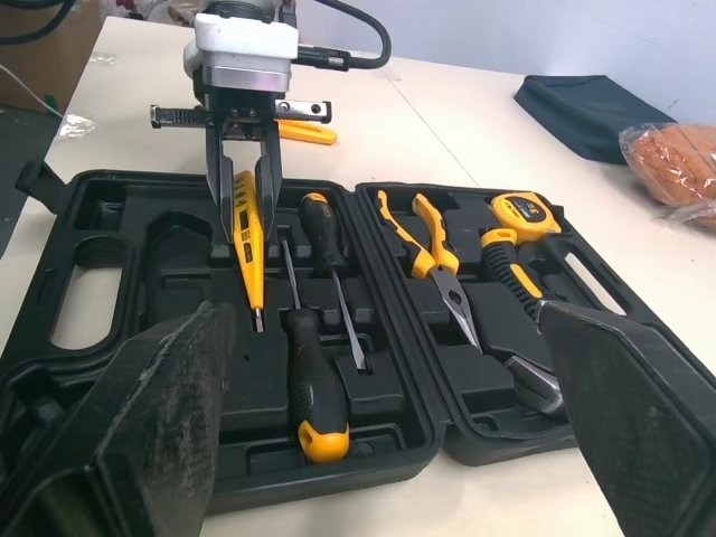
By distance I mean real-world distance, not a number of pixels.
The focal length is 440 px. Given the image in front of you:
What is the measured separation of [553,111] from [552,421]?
21.75 inches

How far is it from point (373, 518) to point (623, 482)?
14.9 cm

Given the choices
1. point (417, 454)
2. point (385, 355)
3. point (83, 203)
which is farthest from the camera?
point (83, 203)

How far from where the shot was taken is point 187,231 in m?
0.294

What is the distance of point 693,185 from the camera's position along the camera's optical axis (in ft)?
1.539

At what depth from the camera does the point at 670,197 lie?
48.4cm

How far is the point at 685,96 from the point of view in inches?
25.14

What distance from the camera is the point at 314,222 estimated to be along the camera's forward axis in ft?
1.007

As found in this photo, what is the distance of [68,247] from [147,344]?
0.217 metres

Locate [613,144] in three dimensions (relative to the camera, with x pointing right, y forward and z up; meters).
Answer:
(0.334, 0.574, 0.161)

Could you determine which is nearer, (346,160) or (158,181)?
(158,181)

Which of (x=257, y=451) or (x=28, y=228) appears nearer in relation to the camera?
(x=257, y=451)

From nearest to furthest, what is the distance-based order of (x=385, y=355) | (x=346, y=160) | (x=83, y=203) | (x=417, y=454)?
(x=417, y=454) < (x=385, y=355) < (x=83, y=203) < (x=346, y=160)

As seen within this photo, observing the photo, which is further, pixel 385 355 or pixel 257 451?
pixel 385 355

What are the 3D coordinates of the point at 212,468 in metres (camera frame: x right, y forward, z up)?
(-0.026, 0.077, -0.036)

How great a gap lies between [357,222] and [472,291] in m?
0.094

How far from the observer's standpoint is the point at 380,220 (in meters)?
0.326

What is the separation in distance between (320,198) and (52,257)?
0.570 ft

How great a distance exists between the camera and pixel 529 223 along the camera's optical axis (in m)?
0.356

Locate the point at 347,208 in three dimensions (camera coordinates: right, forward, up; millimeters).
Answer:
(-10, 328, 44)

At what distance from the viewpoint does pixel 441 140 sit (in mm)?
533

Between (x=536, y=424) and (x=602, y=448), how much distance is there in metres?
0.170

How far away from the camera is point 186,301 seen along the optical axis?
0.821 feet
